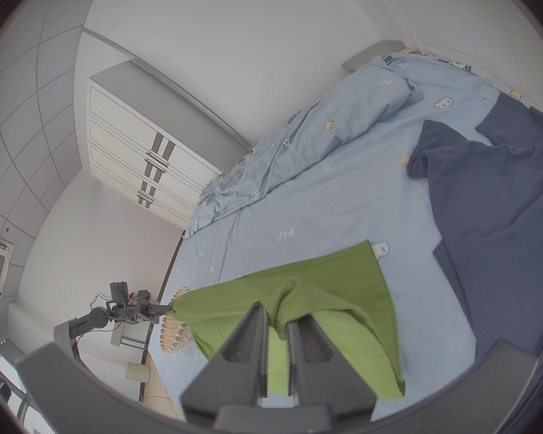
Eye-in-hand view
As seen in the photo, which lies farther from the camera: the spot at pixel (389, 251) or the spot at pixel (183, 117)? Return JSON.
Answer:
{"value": "spot at pixel (183, 117)"}
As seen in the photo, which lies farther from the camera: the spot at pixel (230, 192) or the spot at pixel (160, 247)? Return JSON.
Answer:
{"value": "spot at pixel (160, 247)"}
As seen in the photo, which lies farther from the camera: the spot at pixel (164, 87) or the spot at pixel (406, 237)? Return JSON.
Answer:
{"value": "spot at pixel (164, 87)"}
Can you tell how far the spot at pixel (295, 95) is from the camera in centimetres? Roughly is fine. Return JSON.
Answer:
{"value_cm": 116}
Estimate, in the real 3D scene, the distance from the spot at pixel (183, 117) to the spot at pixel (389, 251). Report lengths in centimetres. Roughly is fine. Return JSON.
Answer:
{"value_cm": 165}
